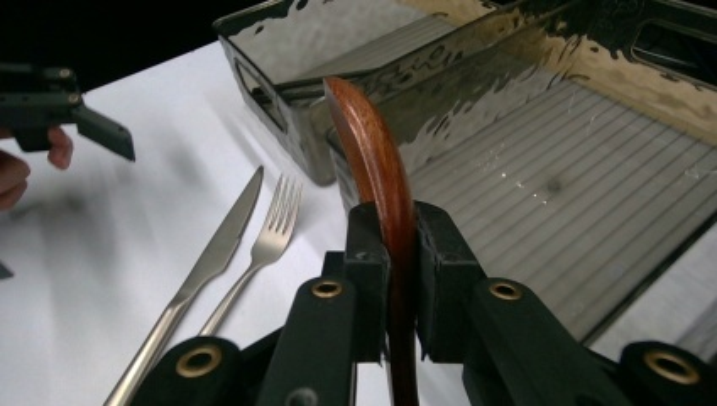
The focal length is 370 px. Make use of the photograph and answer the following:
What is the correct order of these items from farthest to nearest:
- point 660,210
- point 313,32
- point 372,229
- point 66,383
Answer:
point 313,32
point 660,210
point 66,383
point 372,229

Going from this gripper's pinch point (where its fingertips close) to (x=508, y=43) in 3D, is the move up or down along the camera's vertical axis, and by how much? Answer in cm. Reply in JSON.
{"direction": "up", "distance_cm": 11.5}

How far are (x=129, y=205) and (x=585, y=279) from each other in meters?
0.328

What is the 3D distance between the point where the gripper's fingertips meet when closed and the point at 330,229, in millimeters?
145

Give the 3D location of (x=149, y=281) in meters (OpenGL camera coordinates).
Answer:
(-0.140, -0.053, -0.246)

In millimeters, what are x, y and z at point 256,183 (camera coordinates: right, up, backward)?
(-80, 15, -290)

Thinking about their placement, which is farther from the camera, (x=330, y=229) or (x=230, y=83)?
(x=230, y=83)

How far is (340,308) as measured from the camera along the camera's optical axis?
62 mm

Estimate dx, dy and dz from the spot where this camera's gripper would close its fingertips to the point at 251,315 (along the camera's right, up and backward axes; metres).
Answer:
(-0.074, -0.062, -0.110)

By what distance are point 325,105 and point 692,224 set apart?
237mm

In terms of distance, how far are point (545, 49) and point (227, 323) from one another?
0.299 meters

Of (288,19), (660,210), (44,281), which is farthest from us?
(288,19)

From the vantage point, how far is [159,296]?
0.779 feet

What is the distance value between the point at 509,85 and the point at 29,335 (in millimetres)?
374

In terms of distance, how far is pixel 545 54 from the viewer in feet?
0.935

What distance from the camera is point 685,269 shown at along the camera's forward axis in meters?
0.204

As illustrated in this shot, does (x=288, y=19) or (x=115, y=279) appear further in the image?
(x=288, y=19)

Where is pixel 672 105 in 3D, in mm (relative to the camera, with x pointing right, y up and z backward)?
(237, 73, -276)

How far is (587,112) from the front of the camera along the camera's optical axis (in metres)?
0.297

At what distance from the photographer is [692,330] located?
185 millimetres

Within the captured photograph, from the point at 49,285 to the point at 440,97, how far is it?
299 mm

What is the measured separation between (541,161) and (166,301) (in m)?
0.277

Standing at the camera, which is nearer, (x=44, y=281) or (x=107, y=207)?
(x=44, y=281)

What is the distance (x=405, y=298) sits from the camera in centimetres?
8.4

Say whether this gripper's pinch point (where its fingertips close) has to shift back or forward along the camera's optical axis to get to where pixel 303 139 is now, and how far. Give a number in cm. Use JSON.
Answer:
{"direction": "forward", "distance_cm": 13.1}

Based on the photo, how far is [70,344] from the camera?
0.225 meters

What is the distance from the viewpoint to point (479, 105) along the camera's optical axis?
276 mm
